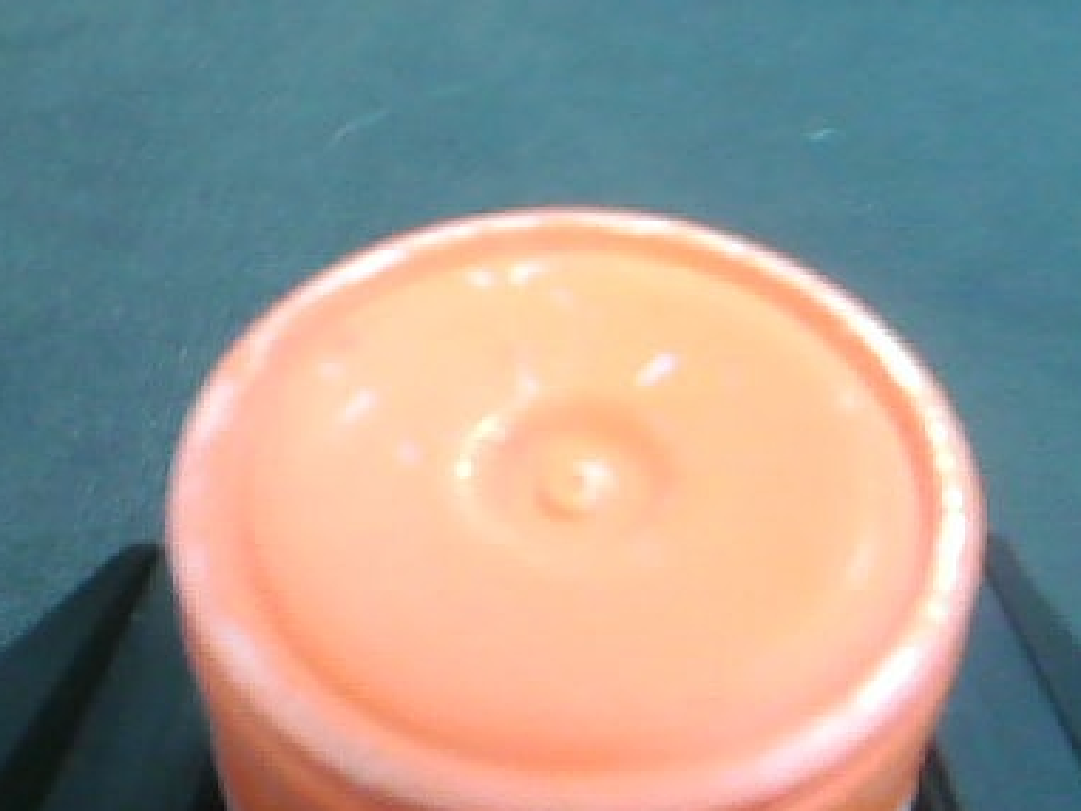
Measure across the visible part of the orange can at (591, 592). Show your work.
True size ≈ 4.7 cm
Edges: (177, 592), (974, 592)
Size in pixels = 974 − 177 = 797 px
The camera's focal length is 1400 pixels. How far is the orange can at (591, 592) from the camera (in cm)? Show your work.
Depth = focal length × true size ÷ size in pixels = 1400 × 4.7 ÷ 797 = 8.3 cm
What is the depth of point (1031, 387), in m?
0.379
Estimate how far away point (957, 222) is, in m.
0.432
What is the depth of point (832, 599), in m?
0.082
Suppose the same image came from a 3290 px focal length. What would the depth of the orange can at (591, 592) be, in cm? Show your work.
Depth = focal length × true size ÷ size in pixels = 3290 × 4.7 ÷ 797 = 19.4 cm
